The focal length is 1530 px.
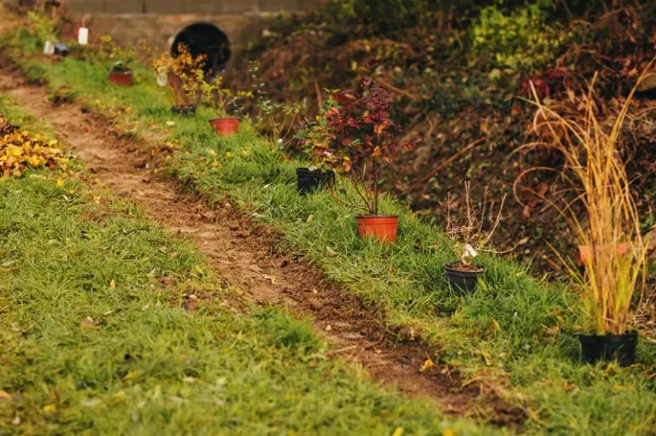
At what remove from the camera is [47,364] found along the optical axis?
800 centimetres

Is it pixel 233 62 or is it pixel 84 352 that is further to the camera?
pixel 233 62

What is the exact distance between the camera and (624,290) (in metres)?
8.64

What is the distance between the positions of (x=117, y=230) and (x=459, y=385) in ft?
13.2

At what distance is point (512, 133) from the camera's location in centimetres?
1778

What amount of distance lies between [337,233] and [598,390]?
4.02 metres

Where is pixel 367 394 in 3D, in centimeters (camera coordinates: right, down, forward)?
(20, 89, 773)

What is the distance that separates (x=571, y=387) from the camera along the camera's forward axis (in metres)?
8.18

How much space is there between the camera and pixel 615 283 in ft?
28.5

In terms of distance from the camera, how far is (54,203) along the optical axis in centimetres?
1248

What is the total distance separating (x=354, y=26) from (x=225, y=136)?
8.21 meters

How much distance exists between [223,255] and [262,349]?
309cm

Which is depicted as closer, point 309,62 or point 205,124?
point 205,124

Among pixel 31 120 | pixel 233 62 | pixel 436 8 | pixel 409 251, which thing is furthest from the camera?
pixel 233 62

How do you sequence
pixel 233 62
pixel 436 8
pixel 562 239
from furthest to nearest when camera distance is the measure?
pixel 233 62 → pixel 436 8 → pixel 562 239

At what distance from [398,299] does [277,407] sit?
2858 mm

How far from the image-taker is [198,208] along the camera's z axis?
13336mm

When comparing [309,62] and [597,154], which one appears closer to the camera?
[597,154]

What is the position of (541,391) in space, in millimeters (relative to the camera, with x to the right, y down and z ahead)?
(1122, 909, 8023)

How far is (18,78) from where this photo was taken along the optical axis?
936 inches

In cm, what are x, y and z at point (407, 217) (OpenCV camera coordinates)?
(65, -1, 1253)

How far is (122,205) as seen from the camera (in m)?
12.8

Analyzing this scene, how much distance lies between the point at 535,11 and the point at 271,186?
305 inches
